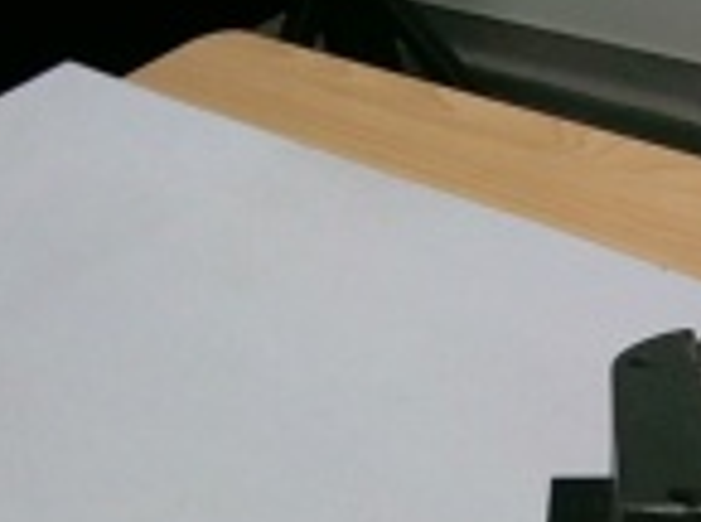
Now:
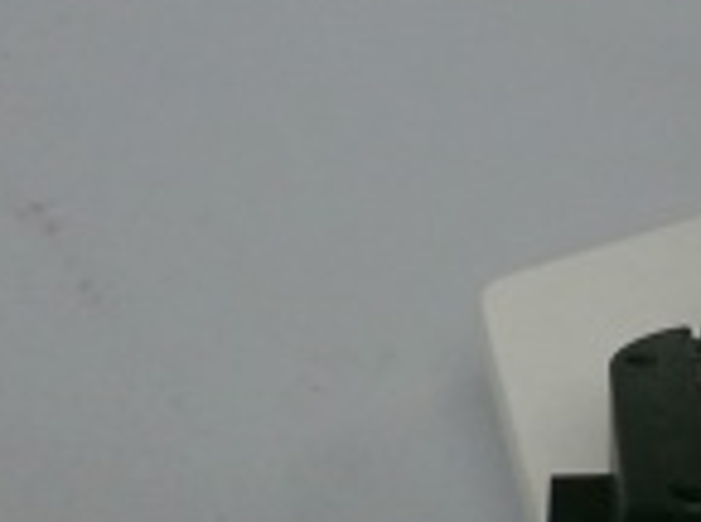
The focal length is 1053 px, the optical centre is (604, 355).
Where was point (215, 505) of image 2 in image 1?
out of view
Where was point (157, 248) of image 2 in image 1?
out of view
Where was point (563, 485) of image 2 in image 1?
on the gripper
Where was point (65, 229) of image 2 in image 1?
out of view
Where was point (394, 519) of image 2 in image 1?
out of view
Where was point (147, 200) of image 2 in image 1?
out of view
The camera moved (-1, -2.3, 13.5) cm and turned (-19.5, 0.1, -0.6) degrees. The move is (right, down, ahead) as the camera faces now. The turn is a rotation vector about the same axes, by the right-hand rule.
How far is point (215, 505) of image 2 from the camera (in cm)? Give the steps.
Match in image 1: out of view, so can't triangulate
Depth ≈ 14.5 cm
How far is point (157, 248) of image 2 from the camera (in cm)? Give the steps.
Match in image 1: out of view, so can't triangulate
Depth ≈ 16.8 cm
